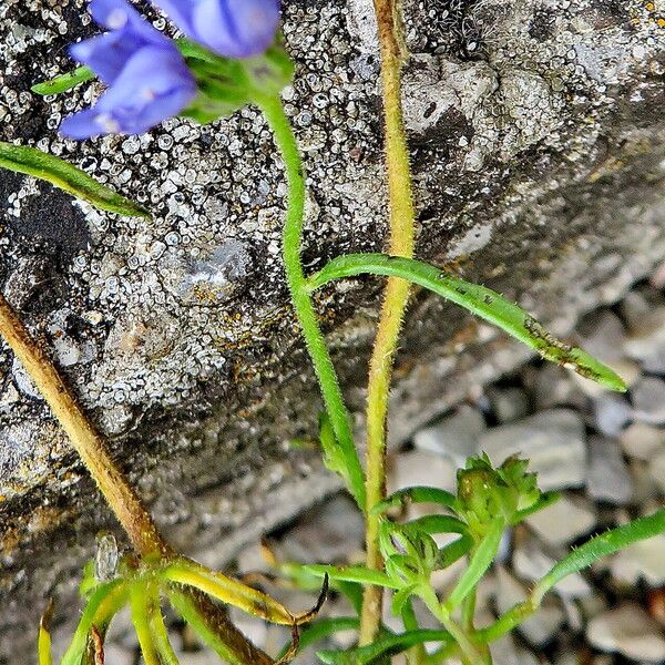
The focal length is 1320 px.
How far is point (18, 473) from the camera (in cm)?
19.5
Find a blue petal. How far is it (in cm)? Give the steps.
Location: (149, 91)
Opposite edges: (109, 123), (184, 63)
Size in the image = √((184 − 109)² + (123 − 63)²) = 96 px
Physical size ≈ 1.0 cm
Distance from the camera = focal length × physical size / size in the image = 1320 × 1.0 / 96 = 13.8 cm
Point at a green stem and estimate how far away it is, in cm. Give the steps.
Location: (304, 296)
Opposite edges: (270, 100), (364, 509)
Size in the image = √((364 − 270)² + (509 − 100)²) = 420 px
Physical size ≈ 5.5 cm
Distance from the camera = focal length × physical size / size in the image = 1320 × 5.5 / 420 = 17.3 cm
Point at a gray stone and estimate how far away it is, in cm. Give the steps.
Location: (543, 447)
Opposite edges: (482, 435), (585, 456)
Size in the image = √((585 − 482)² + (456 − 435)²) = 105 px
Physical size ≈ 1.9 cm
Distance from the camera = focal length × physical size / size in the image = 1320 × 1.9 / 105 = 23.9 cm
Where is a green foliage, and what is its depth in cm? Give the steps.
Location: (474, 305)
Opposite edges: (335, 258), (625, 387)
Size in the image = √((625 − 335)² + (387 − 258)²) = 317 px
Physical size ≈ 3.8 cm
Distance from the camera = focal length × physical size / size in the image = 1320 × 3.8 / 317 = 15.8 cm
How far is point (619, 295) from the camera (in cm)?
24.0
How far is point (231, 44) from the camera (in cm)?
13.8
